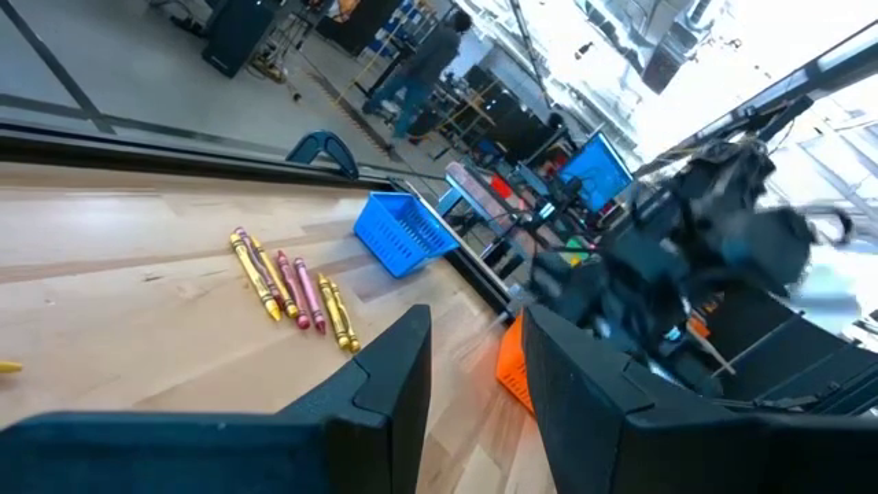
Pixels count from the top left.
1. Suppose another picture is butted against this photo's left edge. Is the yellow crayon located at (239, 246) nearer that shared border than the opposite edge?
Yes.
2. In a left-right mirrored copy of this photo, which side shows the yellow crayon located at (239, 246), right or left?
Right.
